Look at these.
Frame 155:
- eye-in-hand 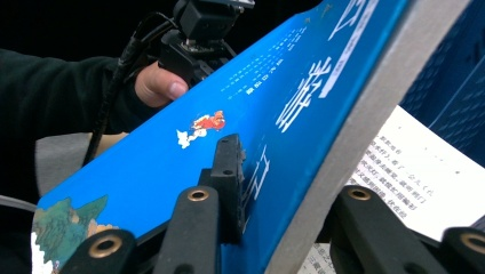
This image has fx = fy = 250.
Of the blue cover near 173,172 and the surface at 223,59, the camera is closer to the blue cover near 173,172.
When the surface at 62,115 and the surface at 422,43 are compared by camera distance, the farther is the surface at 62,115.
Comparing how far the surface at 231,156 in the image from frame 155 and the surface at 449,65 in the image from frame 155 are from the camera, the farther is the surface at 449,65 in the image from frame 155.
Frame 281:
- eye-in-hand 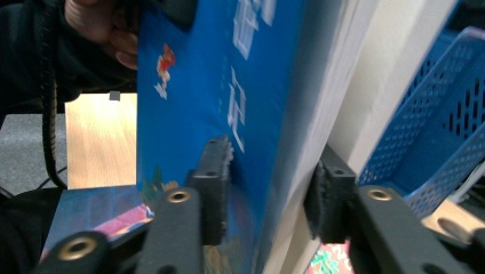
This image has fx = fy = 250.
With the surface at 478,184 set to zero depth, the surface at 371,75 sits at -1578 millimeters.
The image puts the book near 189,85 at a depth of 140 millimeters.
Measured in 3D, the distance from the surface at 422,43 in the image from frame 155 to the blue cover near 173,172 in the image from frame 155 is 124 millimeters.
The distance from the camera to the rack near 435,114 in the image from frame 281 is 402 millimeters.
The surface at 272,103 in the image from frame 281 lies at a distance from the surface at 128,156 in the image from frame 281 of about 361 millimeters.
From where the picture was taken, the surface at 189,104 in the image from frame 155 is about 175 millimeters away.
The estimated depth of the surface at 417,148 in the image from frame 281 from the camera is 428 millimeters.
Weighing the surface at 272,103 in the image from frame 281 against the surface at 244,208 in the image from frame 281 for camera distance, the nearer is the surface at 272,103 in the image from frame 281.
